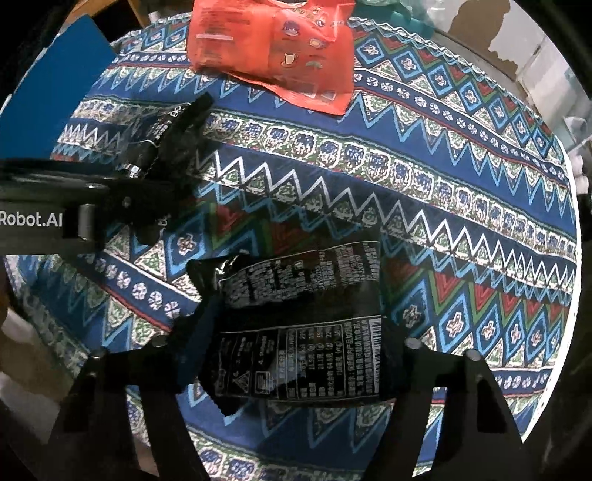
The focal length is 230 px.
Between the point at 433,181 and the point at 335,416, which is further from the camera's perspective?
the point at 433,181

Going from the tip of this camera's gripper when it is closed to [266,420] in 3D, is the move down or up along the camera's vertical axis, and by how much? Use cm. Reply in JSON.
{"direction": "down", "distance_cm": 14.6}

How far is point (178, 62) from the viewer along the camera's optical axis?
0.295 metres

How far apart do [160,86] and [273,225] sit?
12.97 inches

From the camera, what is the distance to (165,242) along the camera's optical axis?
0.781 feet

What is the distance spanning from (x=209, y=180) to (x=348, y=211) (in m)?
0.164

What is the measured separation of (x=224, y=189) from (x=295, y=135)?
0.358 ft

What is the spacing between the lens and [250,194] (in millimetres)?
249

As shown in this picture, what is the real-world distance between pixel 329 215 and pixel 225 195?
11.7 centimetres

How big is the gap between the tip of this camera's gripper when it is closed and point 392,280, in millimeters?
150

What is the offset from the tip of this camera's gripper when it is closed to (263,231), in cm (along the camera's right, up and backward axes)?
(-2.5, 4.5, -11.2)

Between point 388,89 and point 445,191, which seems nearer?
point 445,191

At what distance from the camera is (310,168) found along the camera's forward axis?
0.253 metres

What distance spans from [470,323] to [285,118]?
36.1cm

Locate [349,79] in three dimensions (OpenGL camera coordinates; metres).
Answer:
(0.083, 0.211, -0.240)

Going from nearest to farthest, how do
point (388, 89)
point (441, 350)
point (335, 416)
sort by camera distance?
1. point (335, 416)
2. point (441, 350)
3. point (388, 89)

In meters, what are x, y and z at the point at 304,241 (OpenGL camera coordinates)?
(0.018, -0.002, -0.237)

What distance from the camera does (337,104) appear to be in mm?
264

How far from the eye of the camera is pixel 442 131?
10.08 inches

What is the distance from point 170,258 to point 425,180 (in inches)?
12.73

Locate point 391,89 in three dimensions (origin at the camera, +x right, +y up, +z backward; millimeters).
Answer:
(161, 229, -267)

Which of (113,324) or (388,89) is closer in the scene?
(113,324)

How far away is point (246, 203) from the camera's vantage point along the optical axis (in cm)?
24.7

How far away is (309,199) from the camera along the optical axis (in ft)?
0.809

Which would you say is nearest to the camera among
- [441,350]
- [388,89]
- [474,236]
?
[441,350]

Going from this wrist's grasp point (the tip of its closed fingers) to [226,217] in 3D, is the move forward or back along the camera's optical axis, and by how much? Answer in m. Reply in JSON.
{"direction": "forward", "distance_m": 0.115}

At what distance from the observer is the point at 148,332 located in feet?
0.703
